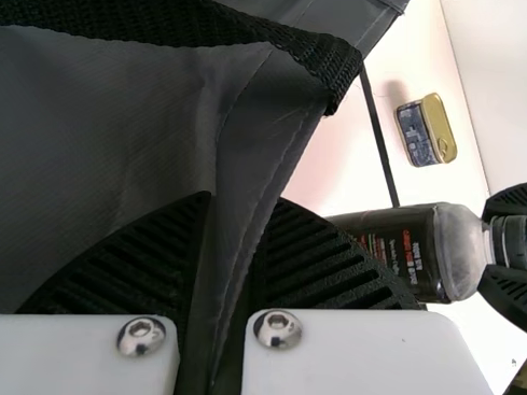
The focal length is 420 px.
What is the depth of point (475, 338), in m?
0.628
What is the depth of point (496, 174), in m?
0.722
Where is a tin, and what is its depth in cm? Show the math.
Location: (427, 130)
Edge pixels: (415, 102), (436, 164)
Size in the image = √((436 − 415)² + (164 − 102)²) = 65 px
Real size ≈ 8.7 cm
Distance = focal length × real size / size in the image = 420 × 8.7 / 65 = 56.2 cm
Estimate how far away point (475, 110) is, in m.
0.730
